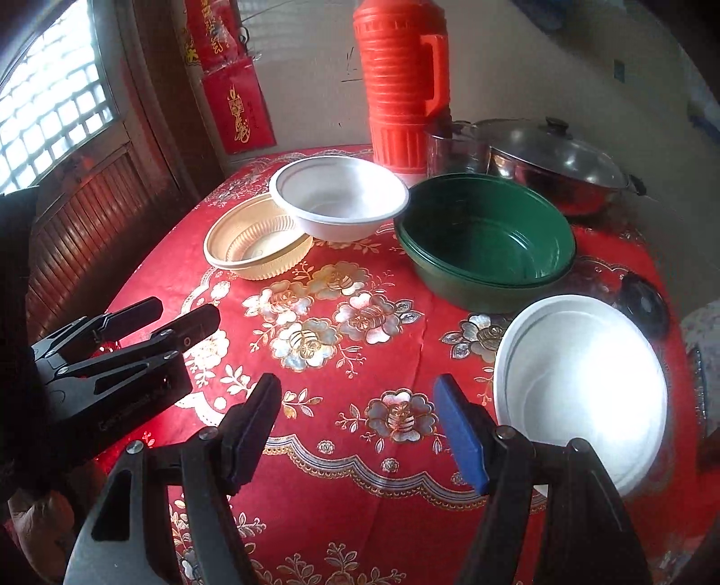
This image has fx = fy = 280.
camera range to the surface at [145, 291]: 33.3 cm
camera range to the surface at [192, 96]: 49.9 cm
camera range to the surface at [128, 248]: 51.6 cm
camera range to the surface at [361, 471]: 16.4 cm
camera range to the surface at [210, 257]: 26.3 cm
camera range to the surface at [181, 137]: 53.8 cm
